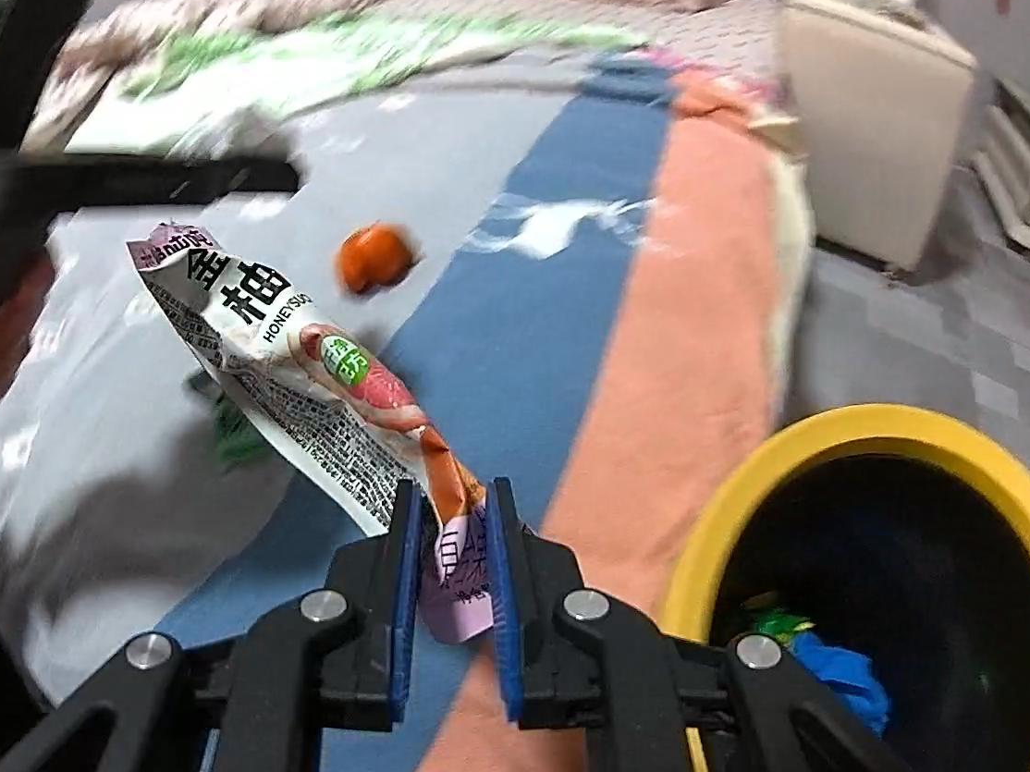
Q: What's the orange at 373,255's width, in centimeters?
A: Looks like 6 centimeters.
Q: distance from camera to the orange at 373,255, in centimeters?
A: Looks like 40 centimeters.
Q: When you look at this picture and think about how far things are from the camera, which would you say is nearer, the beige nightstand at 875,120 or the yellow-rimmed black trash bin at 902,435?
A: The yellow-rimmed black trash bin, by the look of it.
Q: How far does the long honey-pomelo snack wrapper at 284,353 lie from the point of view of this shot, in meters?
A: 0.13 meters, roughly.
